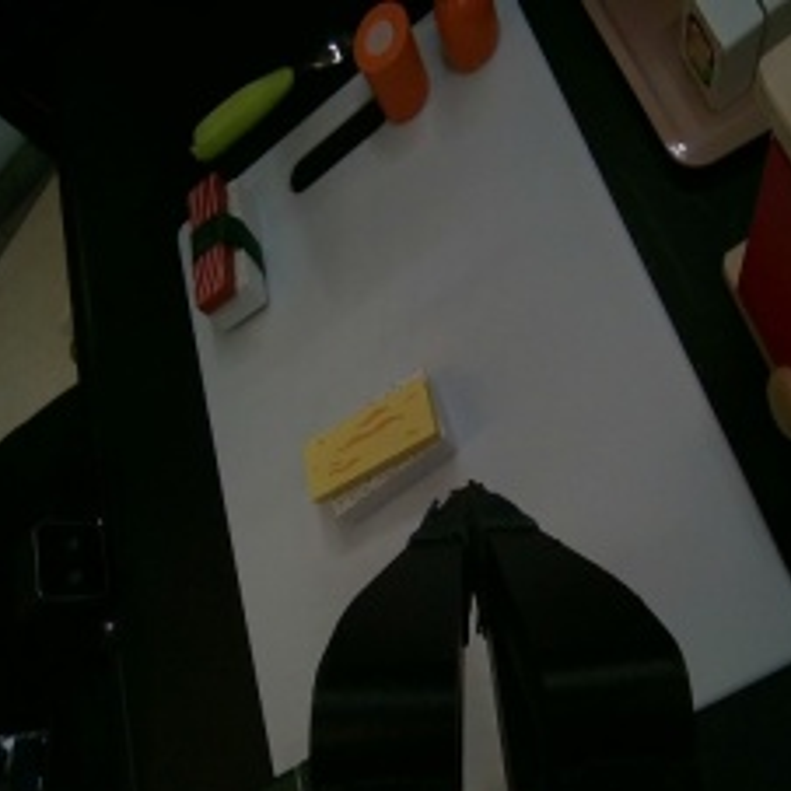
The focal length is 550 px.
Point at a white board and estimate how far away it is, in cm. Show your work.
Location: (481, 243)
Edges: (228, 519), (663, 317)
Size in the image = √((663 - 228)² + (519 - 317)²) = 480 px
Physical size ≈ 26.5 cm
Depth = focal length × physical size / size in the image = 550 × 26.5 / 480 = 30.4 cm
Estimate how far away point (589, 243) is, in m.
0.30
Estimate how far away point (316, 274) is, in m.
0.36
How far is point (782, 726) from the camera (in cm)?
22.7
